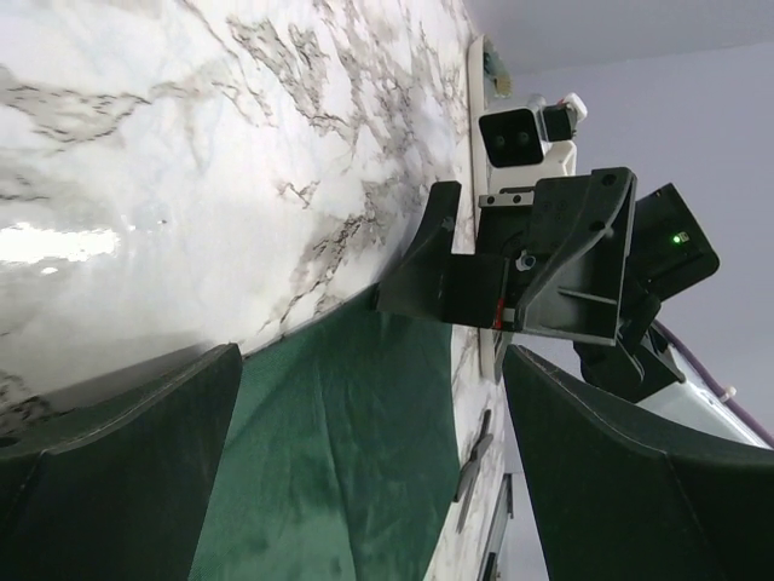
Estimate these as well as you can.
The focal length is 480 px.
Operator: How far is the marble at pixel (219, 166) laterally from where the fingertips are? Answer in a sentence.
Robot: In the left-right direction, the marble at pixel (219, 166) is displaced from the claw by 2.0 in left.
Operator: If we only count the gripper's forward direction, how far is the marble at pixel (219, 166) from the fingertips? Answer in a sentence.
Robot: The fingertips would draw even with the marble at pixel (219, 166) after a forward move of 2.0 in.
